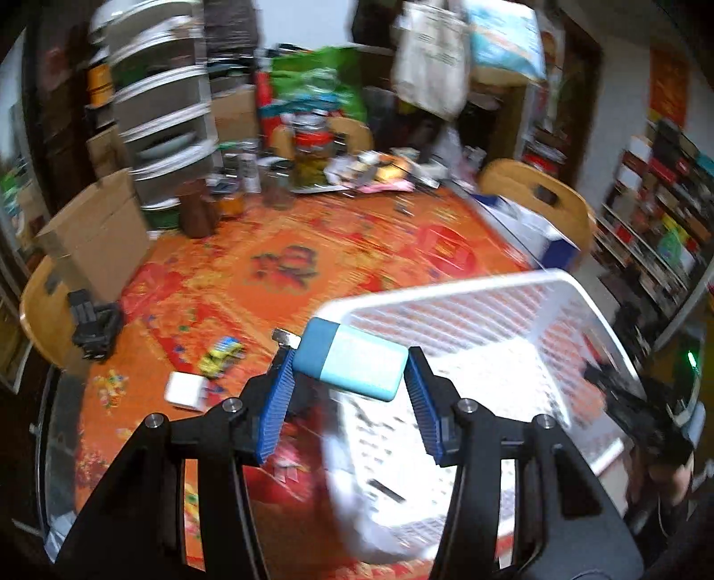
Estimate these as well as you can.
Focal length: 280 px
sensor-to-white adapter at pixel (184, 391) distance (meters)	0.266
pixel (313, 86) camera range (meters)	0.891
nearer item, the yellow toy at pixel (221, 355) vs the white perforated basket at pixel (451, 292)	white perforated basket
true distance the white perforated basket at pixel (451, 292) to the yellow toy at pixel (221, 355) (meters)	0.276
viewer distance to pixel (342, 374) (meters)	0.103
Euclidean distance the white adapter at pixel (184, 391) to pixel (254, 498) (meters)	0.149
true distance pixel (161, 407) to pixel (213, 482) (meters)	0.338
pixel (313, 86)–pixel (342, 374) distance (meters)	1.143
